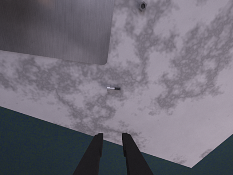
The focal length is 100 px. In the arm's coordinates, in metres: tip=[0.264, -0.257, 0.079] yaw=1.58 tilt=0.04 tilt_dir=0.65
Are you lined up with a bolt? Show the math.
Bolt: pixel (112, 88)
Spot straight below the gripper: (111, 85)
Error right in the picture ≈ 0.004 m
Error up in the picture ≈ -0.004 m
Picture right, in the arm's axes = (cos(yaw), sin(yaw)) = (cos(1.58), sin(1.58)) = (-0.009, 1.000)
Picture up, in the arm's axes = (-sin(yaw), cos(yaw)) = (-1.000, -0.009)
Move = error right · picture right + error up · picture up = 0.004 · (-0.009, 1.000) + (-0.004) · (-1.000, -0.009) = (0.004, 0.004) m
New position = tip + move = (0.264, -0.257) + (0.004, 0.004) = (0.268, -0.253) m
Distance to move = √(0.004² + 0.004²) = 0.006 m
Lined up (within 0.02 m)? 0.006 < 0.02, so yes
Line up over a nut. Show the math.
Nut: pixel (145, 5)
Spot straight below the gripper: (111, 85)
Error right in the picture ≈ 0.063 m
Error up in the picture ≈ 0.158 m
Picture right, in the arm's axes = (cos(yaw), sin(yaw)) = (cos(1.58), sin(1.58)) = (-0.009, 1.000)
Picture up, in the arm's axes = (-sin(yaw), cos(yaw)) = (-1.000, -0.009)
Move = error right · picture right + error up · picture up = 0.063 · (-0.009, 1.000) + 0.158 · (-1.000, -0.009) = (-0.159, 0.062) m
New position = tip + move = (0.264, -0.257) + (-0.159, 0.062) = (0.105, -0.195) m
Distance to move = √((-0.159)² + 0.062²) = 0.171 m
Lined up already (within 0.02 m)? 0.171 ≥ 0.02, so no
